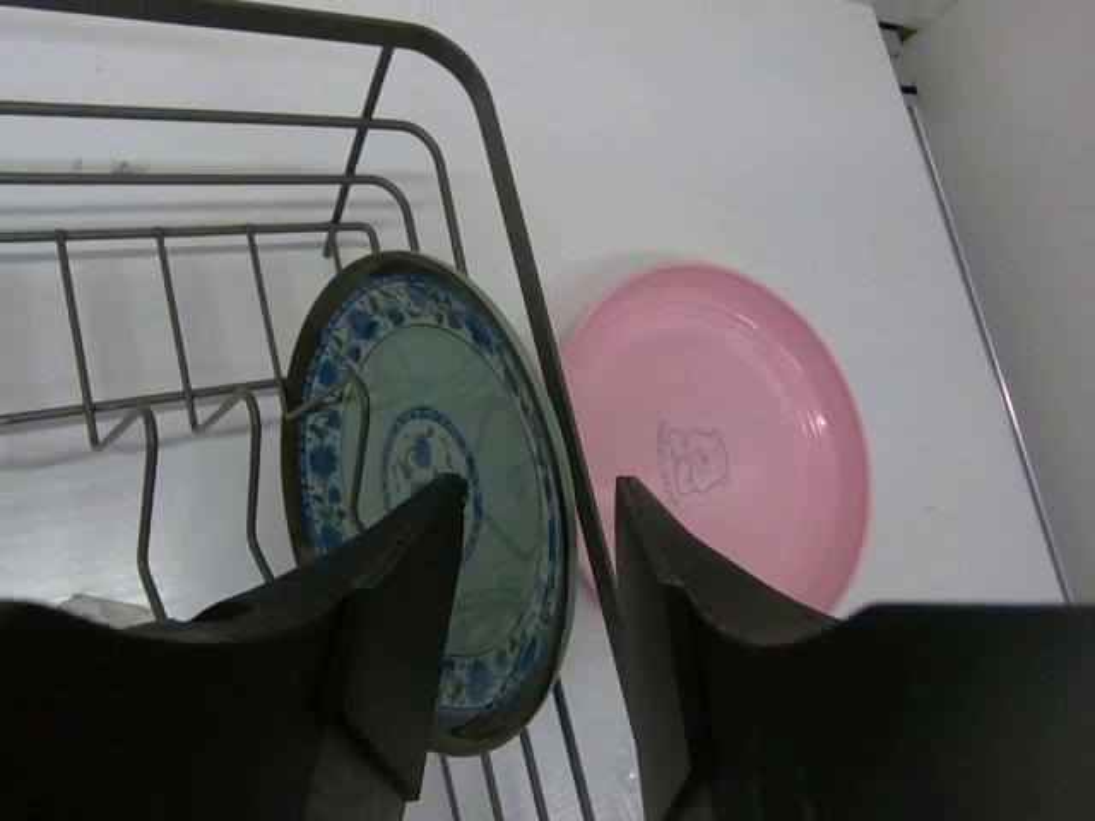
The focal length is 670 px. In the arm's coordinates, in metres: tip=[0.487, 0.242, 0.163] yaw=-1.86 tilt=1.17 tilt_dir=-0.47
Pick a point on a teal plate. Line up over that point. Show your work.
Teal plate: at (457, 397)
Spot straight below the gripper: (480, 510)
Gap right in the image ≈ -0.007 m
Gap up in the image ≈ 0.032 m
Image right, in the arm's axes = (cos(yaw), sin(yaw)) = (cos(-1.86), sin(-1.86)) = (-0.285, -0.958)
Image up, in the arm's axes = (-sin(yaw), cos(yaw)) = (0.958, -0.285)
Move = gap right * image right + gap up * image up = -0.007 * (-0.285, -0.958) + 0.032 * (0.958, -0.285) = (0.033, -0.002) m
Target = tip + move = (0.487, 0.242) + (0.033, -0.002) = (0.520, 0.240) m
Length of the move = sqrt(0.033^2 + (-0.002)^2) = 0.033 m
Already lined up (within 0.02 m)? 0.033 >= 0.02, so no
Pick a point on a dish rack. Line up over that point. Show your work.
Dish rack: at (378, 35)
Spot straight below the gripper: (480, 510)
Gap right in the image ≈ -0.040 m
Gap up in the image ≈ 0.136 m
Image right, in the arm's axes = (cos(yaw), sin(yaw)) = (cos(-1.86), sin(-1.86)) = (-0.285, -0.958)
Image up, in the arm's axes = (-sin(yaw), cos(yaw)) = (0.958, -0.285)
Move = gap right * image right + gap up * image up = -0.040 * (-0.285, -0.958) + 0.136 * (0.958, -0.285) = (0.142, 0.000) m
Target = tip + move = (0.487, 0.242) + (0.142, 0.000) = (0.629, 0.242) m
Length of the move = sqrt(0.142^2 + 0.000^2) = 0.142 m
Already lined up (within 0.02 m)? 0.142 >= 0.02, so no
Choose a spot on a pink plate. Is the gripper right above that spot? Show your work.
Pink plate: at (709, 394)
Spot straight below the gripper: (480, 510)
Gap right in the image ≈ 0.155 m
Gap up in the image ≈ 0.079 m
Image right, in the arm's axes = (cos(yaw), sin(yaw)) = (cos(-1.86), sin(-1.86)) = (-0.285, -0.958)
Image up, in the arm's axes = (-sin(yaw), cos(yaw)) = (0.958, -0.285)
Move = gap right * image right + gap up * image up = 0.155 * (-0.285, -0.958) + 0.079 * (0.958, -0.285) = (0.032, -0.171) m
Target = tip + move = (0.487, 0.242) + (0.032, -0.171) = (0.519, 0.071) m
Length of the move = sqrt(0.032^2 + (-0.171)^2) = 0.174 m
Lined up (within 0.02 m)? 0.174 >= 0.02, so no
